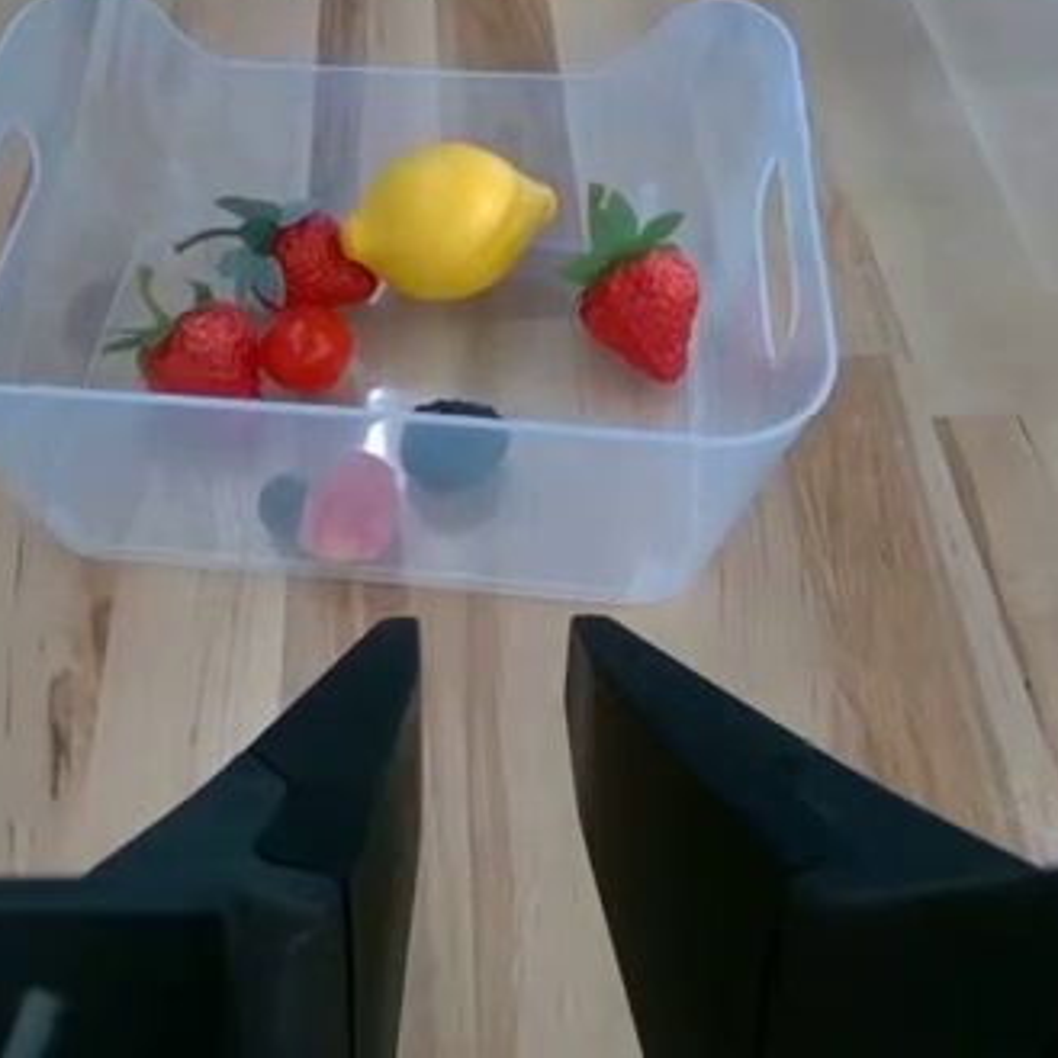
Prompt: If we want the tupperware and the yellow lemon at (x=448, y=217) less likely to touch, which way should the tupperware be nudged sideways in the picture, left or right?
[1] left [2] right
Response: [1]

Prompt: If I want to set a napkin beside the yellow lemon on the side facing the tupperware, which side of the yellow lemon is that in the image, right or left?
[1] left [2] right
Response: [1]

